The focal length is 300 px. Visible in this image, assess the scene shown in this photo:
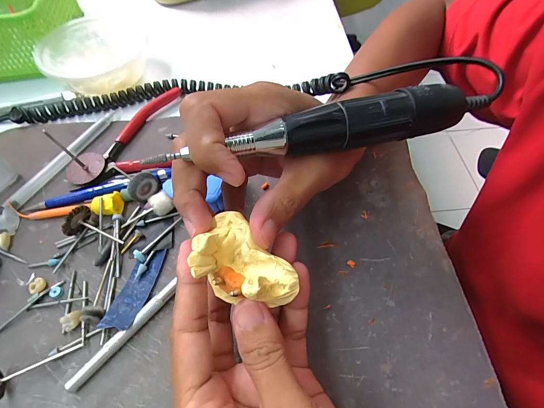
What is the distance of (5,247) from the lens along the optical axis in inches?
8.59

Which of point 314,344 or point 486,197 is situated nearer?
point 314,344

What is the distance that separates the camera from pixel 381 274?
0.208 m

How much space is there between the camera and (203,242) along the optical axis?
5.39 inches

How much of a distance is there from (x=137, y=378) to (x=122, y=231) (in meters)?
0.101

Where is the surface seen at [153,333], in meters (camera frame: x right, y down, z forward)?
(-0.076, 0.083, 0.190)

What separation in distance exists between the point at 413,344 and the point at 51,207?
28.0 centimetres

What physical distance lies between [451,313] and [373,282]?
0.167 feet

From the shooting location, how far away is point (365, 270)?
0.210m

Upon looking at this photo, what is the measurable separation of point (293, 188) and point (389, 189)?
0.124m

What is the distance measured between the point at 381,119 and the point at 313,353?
0.143m

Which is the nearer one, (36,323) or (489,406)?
(489,406)

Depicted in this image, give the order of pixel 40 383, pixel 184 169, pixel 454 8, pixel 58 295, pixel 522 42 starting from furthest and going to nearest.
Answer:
pixel 454 8, pixel 522 42, pixel 58 295, pixel 40 383, pixel 184 169

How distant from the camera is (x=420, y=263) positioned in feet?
0.693

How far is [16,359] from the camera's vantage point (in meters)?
0.181

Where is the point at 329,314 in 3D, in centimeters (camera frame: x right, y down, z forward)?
(3.8, 7.3, 19.5)

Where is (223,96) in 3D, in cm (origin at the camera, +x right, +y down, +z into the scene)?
(-2.3, -5.1, 13.9)

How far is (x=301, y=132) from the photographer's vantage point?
0.489 ft

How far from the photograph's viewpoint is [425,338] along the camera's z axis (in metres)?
0.186

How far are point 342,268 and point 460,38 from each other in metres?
0.257

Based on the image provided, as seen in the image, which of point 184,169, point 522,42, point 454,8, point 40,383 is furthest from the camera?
point 454,8

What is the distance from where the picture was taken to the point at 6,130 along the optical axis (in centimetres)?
28.5
